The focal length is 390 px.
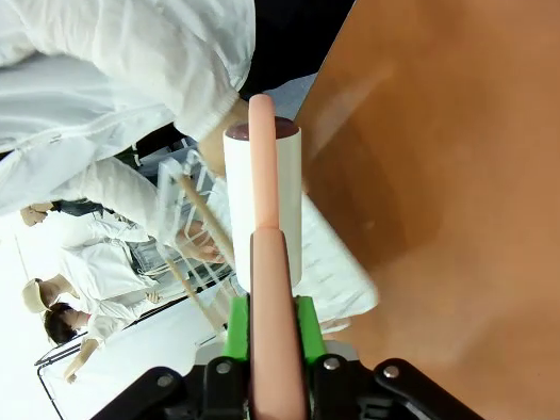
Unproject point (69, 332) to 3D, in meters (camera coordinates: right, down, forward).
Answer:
(-1.235, 0.706, 1.954)

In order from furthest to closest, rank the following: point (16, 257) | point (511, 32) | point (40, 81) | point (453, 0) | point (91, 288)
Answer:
point (16, 257)
point (91, 288)
point (40, 81)
point (453, 0)
point (511, 32)

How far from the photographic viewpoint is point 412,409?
8.9 centimetres

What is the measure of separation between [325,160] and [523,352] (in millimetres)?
418

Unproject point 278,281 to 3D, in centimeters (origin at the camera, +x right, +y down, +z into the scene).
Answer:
(-0.1, 2.8, 14.9)

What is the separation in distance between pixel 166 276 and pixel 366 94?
5.388 ft

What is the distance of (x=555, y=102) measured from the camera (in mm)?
273

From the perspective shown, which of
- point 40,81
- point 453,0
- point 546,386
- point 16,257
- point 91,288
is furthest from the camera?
point 16,257

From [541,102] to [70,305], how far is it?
2.265 meters

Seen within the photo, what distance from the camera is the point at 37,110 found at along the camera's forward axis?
1.535 ft

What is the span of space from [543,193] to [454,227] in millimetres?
136

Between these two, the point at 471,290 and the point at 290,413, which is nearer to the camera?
the point at 290,413

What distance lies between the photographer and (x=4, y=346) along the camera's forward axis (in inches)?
141.96

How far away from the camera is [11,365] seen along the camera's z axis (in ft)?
11.647

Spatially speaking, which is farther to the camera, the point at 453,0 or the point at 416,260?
the point at 416,260

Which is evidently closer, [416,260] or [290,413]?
[290,413]

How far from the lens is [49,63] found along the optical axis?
45.5 cm

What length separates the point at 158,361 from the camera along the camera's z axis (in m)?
3.099

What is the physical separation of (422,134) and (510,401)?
15.15 inches

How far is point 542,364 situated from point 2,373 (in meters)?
5.099

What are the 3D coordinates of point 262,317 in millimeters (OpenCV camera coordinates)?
(-6, 38, 133)

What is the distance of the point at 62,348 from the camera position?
9.636 ft

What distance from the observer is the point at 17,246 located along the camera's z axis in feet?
13.750
